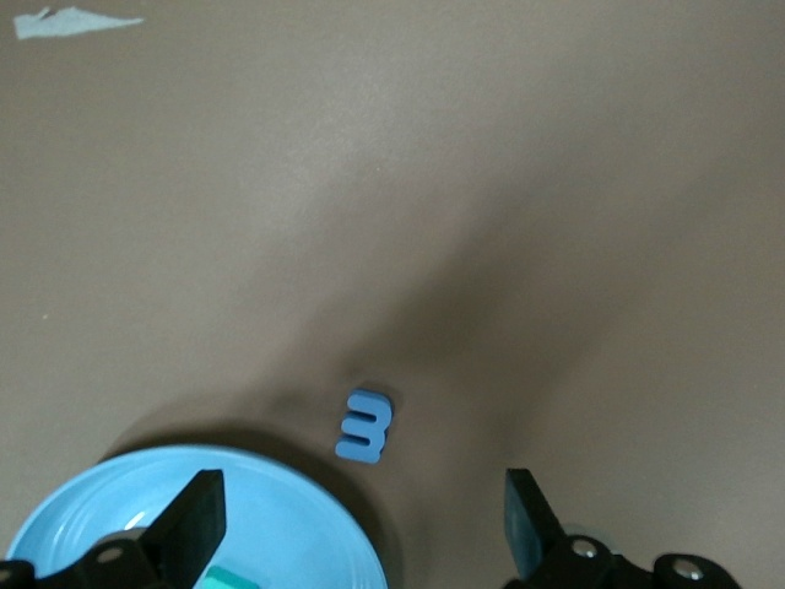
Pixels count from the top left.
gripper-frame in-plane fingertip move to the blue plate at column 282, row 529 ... left: 5.1 centimetres and down: 7.0 centimetres
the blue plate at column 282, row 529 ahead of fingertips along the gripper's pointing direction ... 8.5 centimetres
